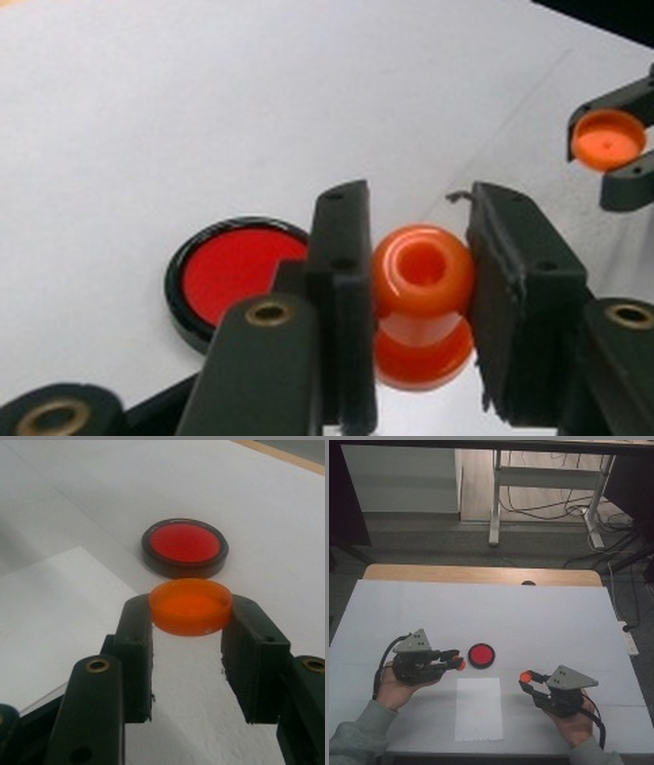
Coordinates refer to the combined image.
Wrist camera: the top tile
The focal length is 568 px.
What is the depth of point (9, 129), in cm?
27.5
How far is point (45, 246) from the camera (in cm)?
23.4
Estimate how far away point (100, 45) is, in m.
0.33
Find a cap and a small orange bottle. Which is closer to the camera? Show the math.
Cap: pixel (608, 142), depth ≈ 21.8 cm
Small orange bottle: pixel (423, 309), depth ≈ 10.2 cm
Comparison: 10.2 < 21.8
Closer to the camera: small orange bottle
